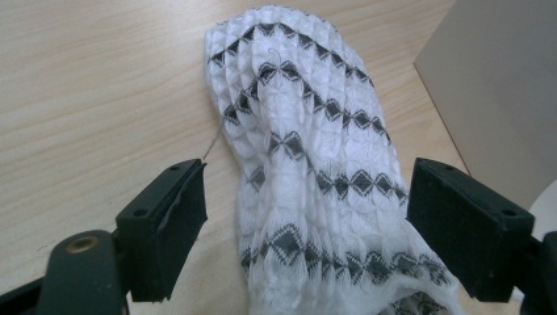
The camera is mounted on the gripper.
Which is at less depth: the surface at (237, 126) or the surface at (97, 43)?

Looks like the surface at (237, 126).

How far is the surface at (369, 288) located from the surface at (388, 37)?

I get 0.190 meters.

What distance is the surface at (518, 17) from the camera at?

About 0.135 meters.

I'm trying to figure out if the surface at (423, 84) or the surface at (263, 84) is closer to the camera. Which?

The closer one is the surface at (263, 84).

